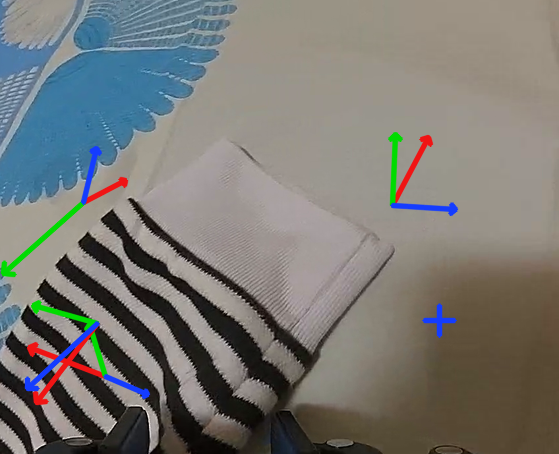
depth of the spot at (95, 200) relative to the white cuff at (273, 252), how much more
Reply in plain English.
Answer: The spot at (95, 200) sits 52 mm further back.
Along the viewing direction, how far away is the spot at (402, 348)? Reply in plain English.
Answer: About 165 mm.
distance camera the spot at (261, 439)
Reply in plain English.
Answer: I'd say 164 mm.
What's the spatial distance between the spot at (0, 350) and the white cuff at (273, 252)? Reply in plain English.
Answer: Roughly 138 mm.
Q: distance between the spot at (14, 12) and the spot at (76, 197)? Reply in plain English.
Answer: I get 287 mm.
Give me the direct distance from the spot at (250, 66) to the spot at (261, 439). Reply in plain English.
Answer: Roughly 187 mm.
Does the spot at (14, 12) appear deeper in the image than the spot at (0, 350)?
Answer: Yes
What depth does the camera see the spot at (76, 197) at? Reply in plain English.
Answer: Looks like 254 mm.
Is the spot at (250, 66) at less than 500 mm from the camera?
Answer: Yes
